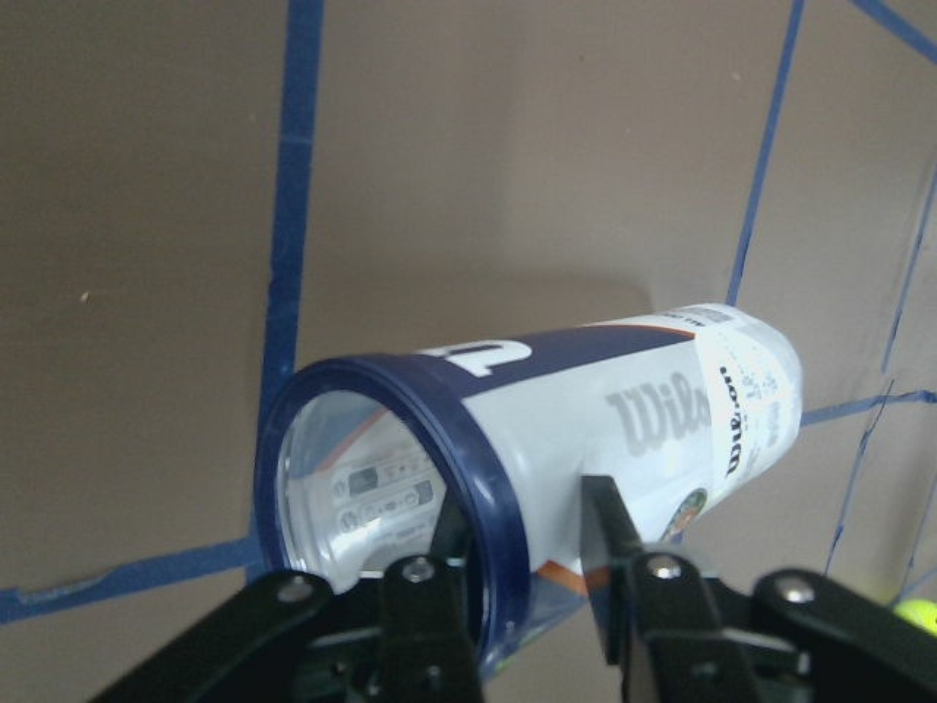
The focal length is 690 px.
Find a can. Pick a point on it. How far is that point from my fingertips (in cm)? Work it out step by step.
Where the fingertips would meet: pixel (529, 515), depth ≈ 15.9 cm
Can: pixel (454, 447), depth ≈ 12.8 cm
Ahead = object depth − fingertip depth = 12.8 − 15.9 = -3.1 cm
Right of the fingertips ≈ -1.6 cm
Down from the fingertips ≈ -2.0 cm
Distance = √(ahead² + right² + down²) = √((-3.1)² + (-1.6)² + (-2.0)²) = 4.0 cm
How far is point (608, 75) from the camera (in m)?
0.252
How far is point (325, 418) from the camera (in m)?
0.173
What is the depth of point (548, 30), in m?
0.229
